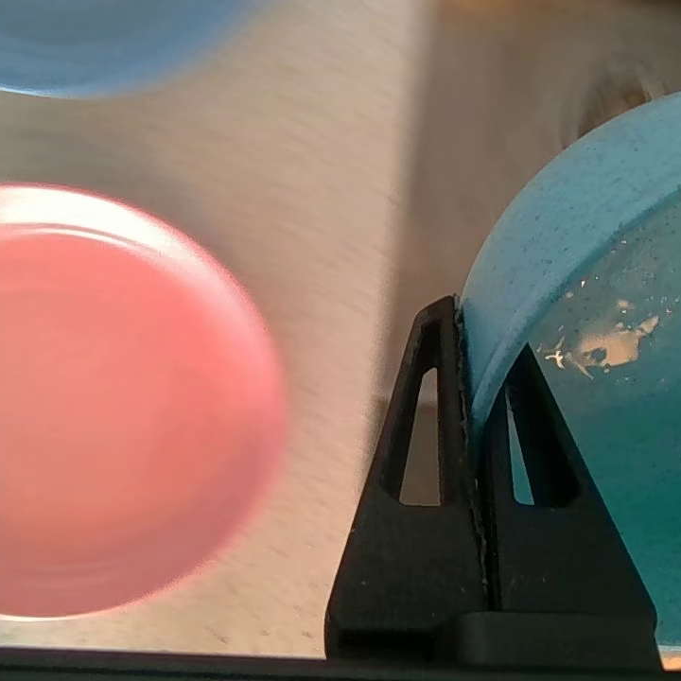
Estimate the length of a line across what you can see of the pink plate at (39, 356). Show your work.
Actual span ≈ 20.0 cm
Edges: (39, 186), (39, 617)
Apparent span = 617 − 186 = 431 px
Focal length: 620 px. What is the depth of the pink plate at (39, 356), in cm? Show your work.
Depth = focal length × actual span ÷ apparent span = 620 × 20.0 ÷ 431 = 28.8 cm
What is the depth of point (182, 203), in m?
0.289
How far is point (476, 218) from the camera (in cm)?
55.2
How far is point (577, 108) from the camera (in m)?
0.550
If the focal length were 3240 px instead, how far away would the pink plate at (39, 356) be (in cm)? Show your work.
Depth = focal length × actual span ÷ apparent span = 3240 × 20.0 ÷ 431 = 150.3 cm
